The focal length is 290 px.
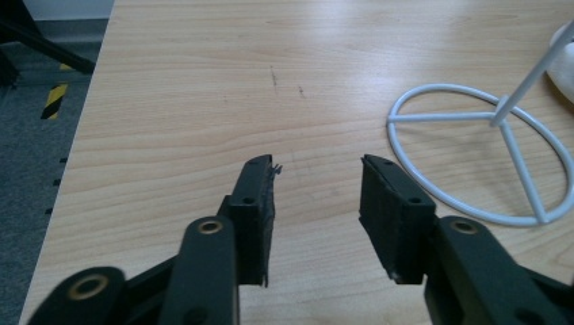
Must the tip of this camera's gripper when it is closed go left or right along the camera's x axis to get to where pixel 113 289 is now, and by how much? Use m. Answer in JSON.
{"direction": "left", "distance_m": 0.042}

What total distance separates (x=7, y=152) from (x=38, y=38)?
454 mm

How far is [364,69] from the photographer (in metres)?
0.28

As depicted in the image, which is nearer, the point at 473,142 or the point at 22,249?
the point at 473,142

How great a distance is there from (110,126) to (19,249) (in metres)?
0.91

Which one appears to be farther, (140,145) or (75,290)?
(140,145)

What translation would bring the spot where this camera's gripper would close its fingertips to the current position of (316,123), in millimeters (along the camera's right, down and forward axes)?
(12, -32, 115)

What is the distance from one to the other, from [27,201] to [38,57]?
814 mm

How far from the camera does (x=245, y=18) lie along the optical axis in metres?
0.32

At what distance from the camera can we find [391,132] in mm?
220

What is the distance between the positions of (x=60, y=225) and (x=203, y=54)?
181 millimetres

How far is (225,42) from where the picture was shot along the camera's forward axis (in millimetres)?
288

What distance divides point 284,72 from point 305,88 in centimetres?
2.8

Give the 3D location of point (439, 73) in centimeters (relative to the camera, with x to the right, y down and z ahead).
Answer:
(14.6, -8.5, 28.1)

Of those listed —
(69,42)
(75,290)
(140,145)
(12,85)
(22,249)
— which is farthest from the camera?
(69,42)

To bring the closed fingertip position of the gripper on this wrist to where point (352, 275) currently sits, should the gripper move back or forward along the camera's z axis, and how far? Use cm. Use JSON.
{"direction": "forward", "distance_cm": 4.7}

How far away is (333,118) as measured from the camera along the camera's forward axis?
0.23 metres

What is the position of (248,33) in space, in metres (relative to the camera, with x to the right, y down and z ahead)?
(-0.040, -0.133, 0.301)

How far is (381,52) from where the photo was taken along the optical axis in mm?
296

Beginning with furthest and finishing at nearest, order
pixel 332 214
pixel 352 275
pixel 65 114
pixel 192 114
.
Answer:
1. pixel 65 114
2. pixel 192 114
3. pixel 332 214
4. pixel 352 275

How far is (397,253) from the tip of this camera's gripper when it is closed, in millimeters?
45

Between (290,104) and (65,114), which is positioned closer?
(290,104)

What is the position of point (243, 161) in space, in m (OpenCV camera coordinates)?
(-0.030, -0.001, 0.200)

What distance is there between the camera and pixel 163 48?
0.28 m

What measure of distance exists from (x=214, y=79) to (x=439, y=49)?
235mm

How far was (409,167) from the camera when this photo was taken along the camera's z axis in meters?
0.20

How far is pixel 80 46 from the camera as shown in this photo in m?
1.34
